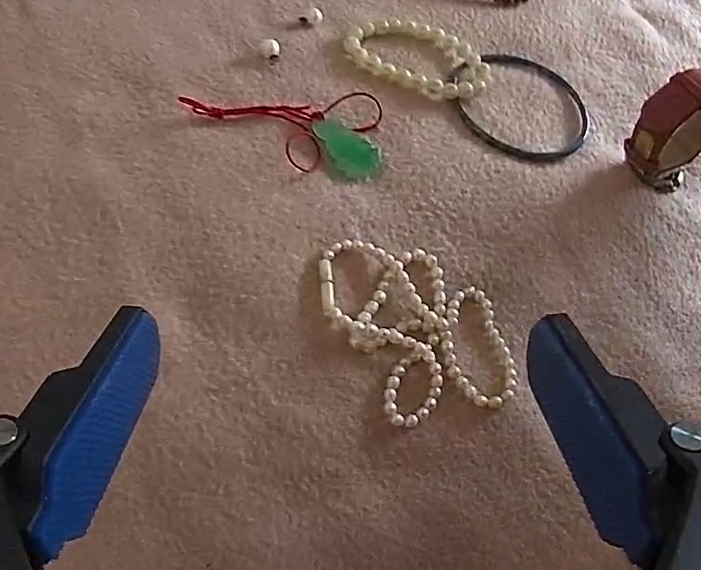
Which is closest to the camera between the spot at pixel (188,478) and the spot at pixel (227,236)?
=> The spot at pixel (188,478).
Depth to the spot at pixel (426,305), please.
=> 19.7 centimetres.
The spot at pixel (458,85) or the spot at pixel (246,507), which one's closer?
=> The spot at pixel (246,507).
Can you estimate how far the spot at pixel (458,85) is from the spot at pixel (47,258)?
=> 18.5 centimetres.
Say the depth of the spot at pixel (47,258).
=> 18.0 centimetres.
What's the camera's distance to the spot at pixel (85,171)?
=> 19.7 centimetres.
